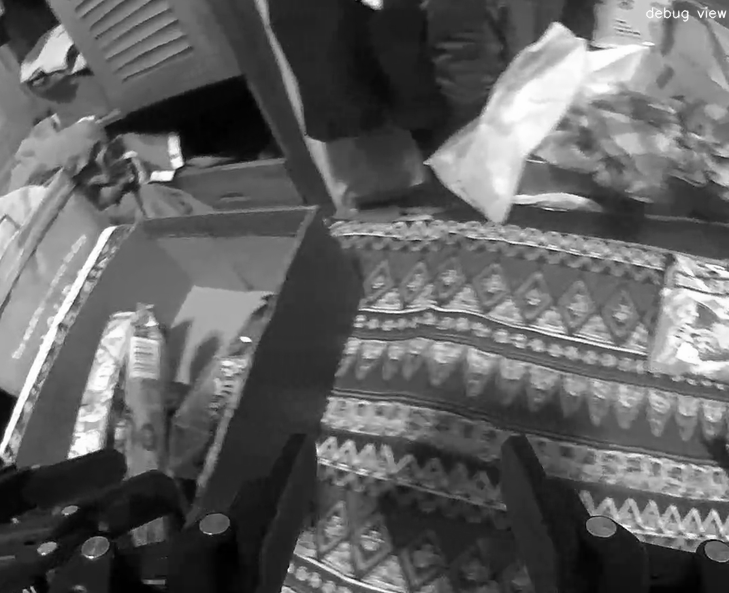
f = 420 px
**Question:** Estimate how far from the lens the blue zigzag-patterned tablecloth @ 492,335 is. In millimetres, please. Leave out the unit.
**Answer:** 297

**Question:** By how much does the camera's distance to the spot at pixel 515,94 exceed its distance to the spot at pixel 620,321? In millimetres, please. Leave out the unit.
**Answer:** 128

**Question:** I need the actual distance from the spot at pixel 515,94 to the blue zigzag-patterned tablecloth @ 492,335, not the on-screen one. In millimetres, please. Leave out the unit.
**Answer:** 287

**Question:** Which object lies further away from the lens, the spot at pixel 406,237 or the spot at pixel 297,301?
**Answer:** spot at pixel 406,237

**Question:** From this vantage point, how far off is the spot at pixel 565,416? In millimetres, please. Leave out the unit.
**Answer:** 258

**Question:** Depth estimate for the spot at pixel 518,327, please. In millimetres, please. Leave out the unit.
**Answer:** 299

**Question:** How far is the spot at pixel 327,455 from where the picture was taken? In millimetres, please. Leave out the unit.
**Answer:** 296

